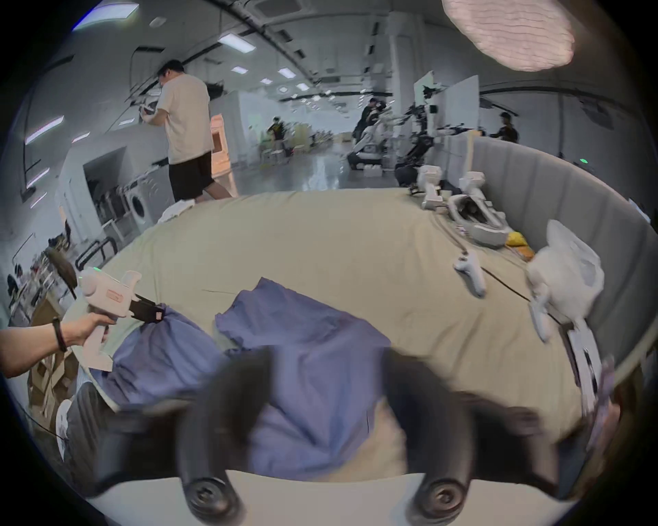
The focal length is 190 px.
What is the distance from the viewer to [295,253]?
1.701ft

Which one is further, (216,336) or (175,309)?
(175,309)

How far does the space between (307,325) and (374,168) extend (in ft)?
11.20

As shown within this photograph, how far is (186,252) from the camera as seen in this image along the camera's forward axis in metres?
0.56

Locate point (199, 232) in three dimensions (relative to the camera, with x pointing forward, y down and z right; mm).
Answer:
(687, -130, -540)

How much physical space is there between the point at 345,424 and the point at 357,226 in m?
0.55

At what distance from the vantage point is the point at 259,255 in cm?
51.7

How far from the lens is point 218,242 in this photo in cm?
59.4

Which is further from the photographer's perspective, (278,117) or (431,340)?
(278,117)

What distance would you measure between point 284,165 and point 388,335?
5.75 meters

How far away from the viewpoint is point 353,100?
4.87 m

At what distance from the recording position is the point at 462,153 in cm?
207.0

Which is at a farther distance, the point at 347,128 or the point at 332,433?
the point at 347,128

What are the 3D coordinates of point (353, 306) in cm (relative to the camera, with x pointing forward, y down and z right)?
(36.3, 8.3, 4.7)

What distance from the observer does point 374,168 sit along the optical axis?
310.8cm

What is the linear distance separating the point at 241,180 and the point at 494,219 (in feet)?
15.96

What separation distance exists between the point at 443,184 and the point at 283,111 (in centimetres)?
602.0

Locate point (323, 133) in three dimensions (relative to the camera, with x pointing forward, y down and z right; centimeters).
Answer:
(568.0, -440.4, -20.4)

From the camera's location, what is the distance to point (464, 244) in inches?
20.12

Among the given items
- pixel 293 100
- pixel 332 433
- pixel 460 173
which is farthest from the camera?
pixel 293 100

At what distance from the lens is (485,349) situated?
25.1 cm

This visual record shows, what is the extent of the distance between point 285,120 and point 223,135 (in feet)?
7.44

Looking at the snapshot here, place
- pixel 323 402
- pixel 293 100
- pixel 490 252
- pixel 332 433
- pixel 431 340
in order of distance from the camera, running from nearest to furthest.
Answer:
pixel 332 433 → pixel 323 402 → pixel 431 340 → pixel 490 252 → pixel 293 100
